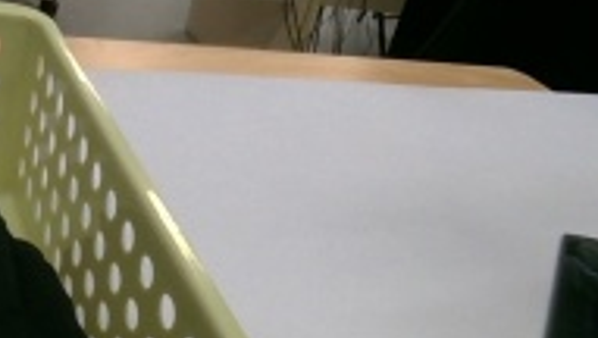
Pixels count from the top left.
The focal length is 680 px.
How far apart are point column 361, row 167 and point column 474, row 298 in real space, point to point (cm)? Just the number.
11.6
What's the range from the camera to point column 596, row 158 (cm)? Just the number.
57.0
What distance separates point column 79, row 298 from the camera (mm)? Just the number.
216
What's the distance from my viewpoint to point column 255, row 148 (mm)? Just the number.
403
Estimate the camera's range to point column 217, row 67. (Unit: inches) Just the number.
21.5
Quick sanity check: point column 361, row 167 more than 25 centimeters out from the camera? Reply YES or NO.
YES
